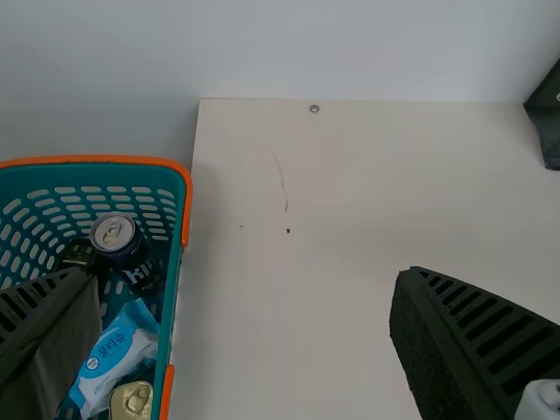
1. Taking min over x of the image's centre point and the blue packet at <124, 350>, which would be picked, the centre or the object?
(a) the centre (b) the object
b
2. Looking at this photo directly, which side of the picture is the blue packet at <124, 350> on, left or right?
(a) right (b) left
b
